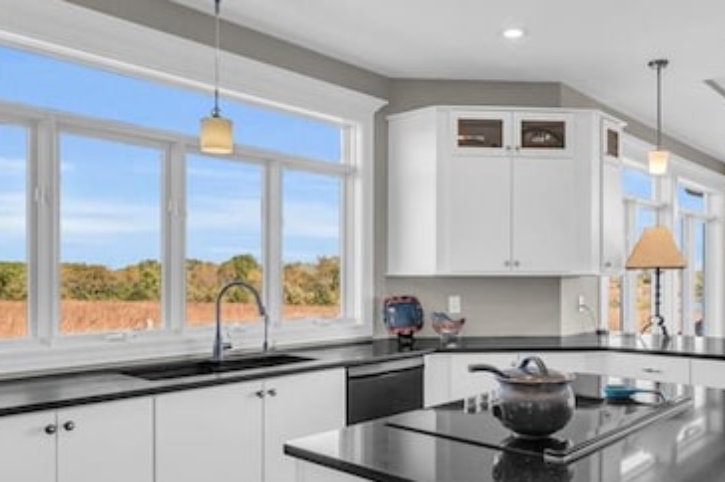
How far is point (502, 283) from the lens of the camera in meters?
4.45

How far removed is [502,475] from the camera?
1329 millimetres

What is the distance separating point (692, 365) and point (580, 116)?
1805 mm

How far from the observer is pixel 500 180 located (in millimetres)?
4202

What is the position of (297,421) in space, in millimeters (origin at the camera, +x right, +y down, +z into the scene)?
(-294, 856, 3041)

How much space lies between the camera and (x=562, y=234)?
4.15 meters

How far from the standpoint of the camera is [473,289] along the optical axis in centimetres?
443

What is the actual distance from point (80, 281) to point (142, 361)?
46cm

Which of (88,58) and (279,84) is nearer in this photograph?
(88,58)

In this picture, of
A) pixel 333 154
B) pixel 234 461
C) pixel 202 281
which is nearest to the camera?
pixel 234 461

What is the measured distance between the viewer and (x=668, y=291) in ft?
19.9

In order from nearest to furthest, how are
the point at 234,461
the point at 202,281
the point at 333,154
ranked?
the point at 234,461, the point at 202,281, the point at 333,154

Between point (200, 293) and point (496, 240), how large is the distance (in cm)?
189

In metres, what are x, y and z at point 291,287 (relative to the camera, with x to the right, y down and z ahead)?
(-0.41, 0.29, 3.95)

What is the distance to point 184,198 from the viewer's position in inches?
136

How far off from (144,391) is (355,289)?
75.5 inches

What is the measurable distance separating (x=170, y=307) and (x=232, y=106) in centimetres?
117

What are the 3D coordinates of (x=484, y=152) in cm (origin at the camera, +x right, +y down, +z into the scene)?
(82, -58, 421)

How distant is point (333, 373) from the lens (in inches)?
127

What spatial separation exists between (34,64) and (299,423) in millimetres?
1947

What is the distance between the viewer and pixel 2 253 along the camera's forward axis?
2.88m

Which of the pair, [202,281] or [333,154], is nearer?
[202,281]

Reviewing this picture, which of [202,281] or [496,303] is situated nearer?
[202,281]
